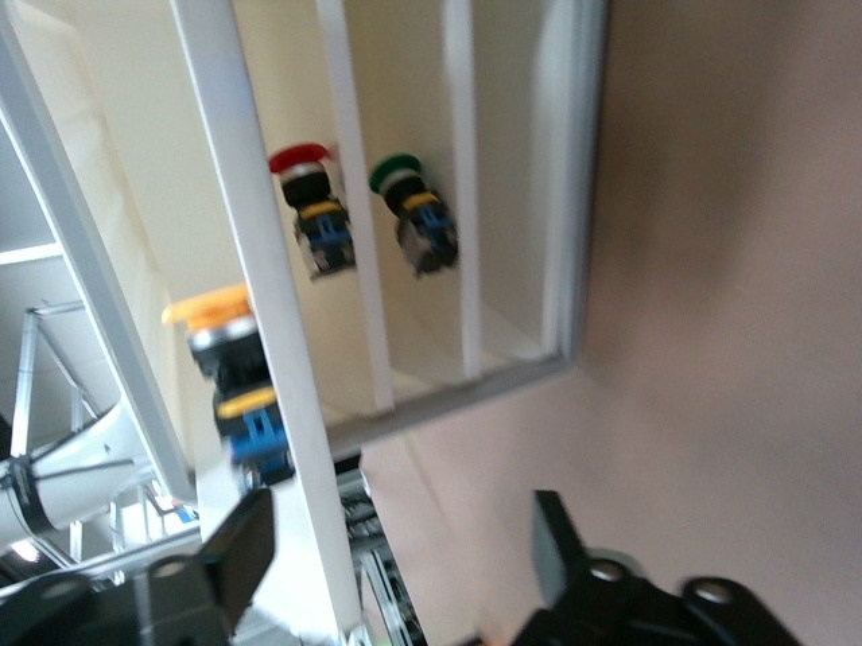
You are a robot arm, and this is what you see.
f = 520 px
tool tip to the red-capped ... 23 cm
